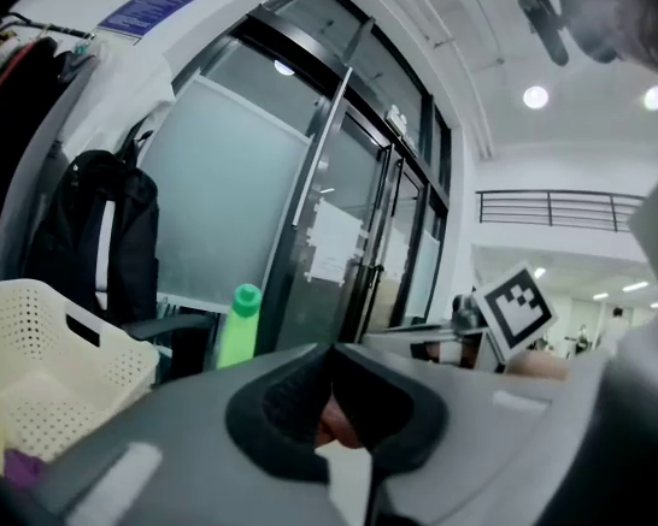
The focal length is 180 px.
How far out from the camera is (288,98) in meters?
1.009

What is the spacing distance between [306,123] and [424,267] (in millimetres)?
2399

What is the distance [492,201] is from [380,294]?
156.70 inches

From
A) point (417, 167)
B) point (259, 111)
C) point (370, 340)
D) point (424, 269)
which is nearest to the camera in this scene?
point (370, 340)

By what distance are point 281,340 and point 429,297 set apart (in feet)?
8.403

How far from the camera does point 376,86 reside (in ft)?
5.291

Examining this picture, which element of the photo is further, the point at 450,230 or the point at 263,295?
the point at 450,230

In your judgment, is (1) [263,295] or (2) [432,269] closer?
(1) [263,295]

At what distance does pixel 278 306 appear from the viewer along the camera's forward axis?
1079mm

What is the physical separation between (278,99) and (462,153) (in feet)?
11.883

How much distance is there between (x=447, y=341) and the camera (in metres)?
0.149

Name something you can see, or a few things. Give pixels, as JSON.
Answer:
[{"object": "basket", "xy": [28, 337]}]

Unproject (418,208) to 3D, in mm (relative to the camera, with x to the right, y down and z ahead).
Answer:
(1177, -701, 2176)

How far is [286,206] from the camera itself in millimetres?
1100

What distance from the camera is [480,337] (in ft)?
0.419

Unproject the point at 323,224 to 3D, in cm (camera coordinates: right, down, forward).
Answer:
(-3.8, -27.6, 127.3)

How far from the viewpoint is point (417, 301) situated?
2.539m

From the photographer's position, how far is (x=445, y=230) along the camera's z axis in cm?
281.0
